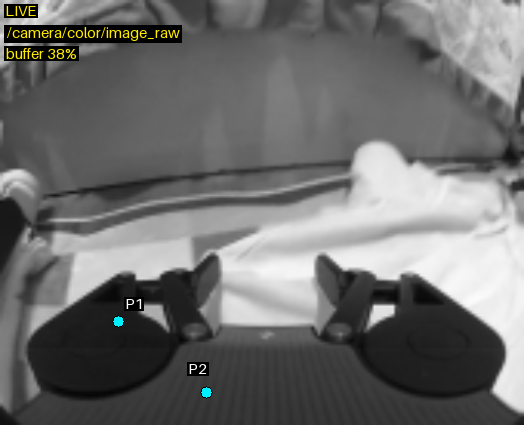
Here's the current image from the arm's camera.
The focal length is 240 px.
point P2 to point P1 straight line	0.035 metres
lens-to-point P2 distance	0.040 metres
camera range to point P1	0.056 metres
